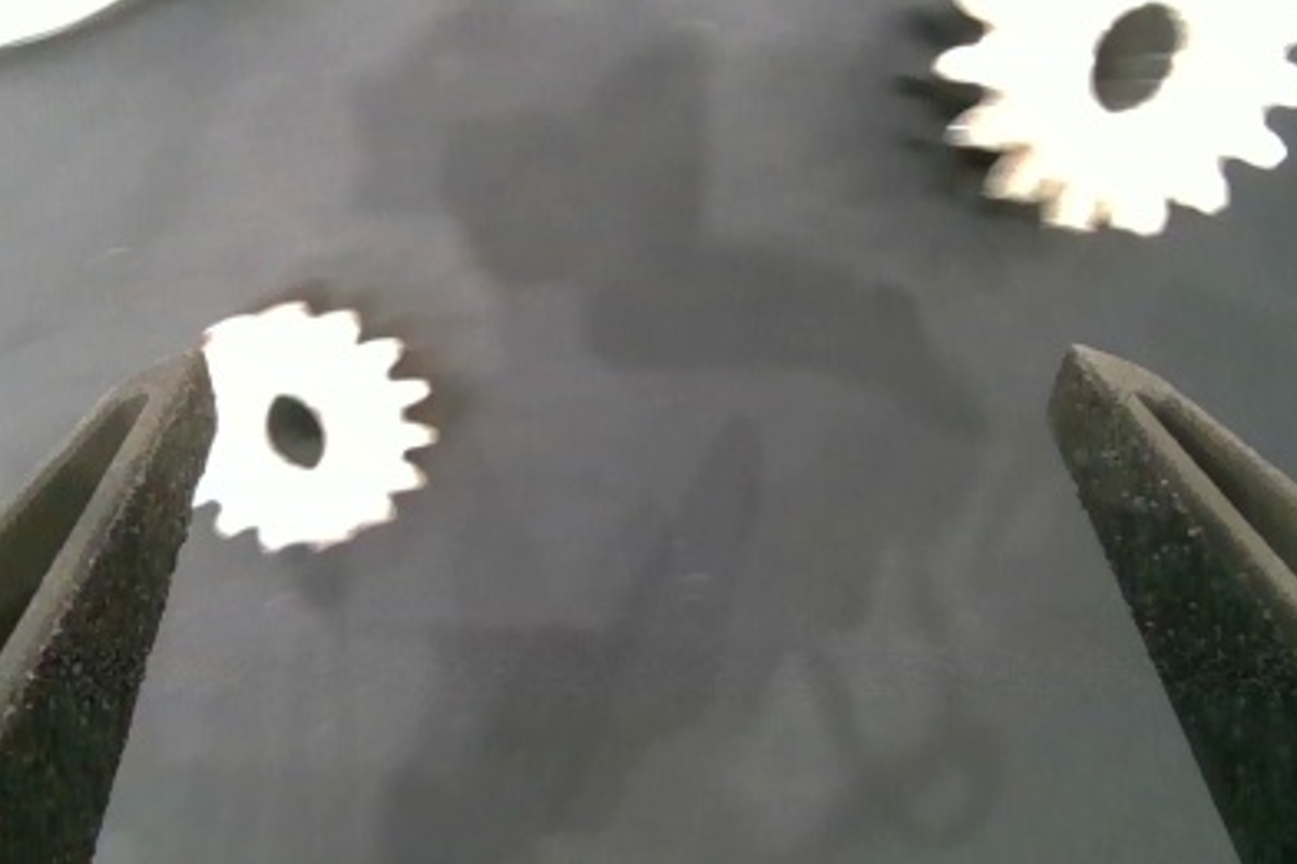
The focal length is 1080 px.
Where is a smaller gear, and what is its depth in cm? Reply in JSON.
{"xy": [309, 468], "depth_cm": 18.3}
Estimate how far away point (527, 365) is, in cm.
19.7
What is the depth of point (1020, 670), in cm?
21.3
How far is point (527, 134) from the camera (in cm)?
18.5
